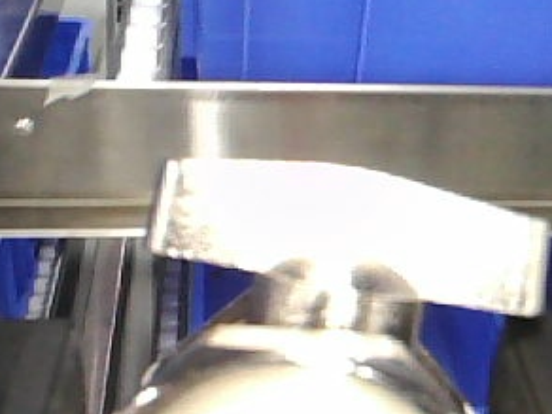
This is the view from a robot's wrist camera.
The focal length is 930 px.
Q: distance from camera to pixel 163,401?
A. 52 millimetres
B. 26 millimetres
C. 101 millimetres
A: C
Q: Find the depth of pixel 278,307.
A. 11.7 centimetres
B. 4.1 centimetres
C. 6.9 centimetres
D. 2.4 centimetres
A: A
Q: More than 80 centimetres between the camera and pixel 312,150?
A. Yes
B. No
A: B
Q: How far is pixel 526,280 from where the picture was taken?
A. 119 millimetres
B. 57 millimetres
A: A
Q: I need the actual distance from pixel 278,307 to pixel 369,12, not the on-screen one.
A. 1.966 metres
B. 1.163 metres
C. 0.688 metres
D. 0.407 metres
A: D
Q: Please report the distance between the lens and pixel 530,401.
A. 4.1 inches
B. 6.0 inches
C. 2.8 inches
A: A
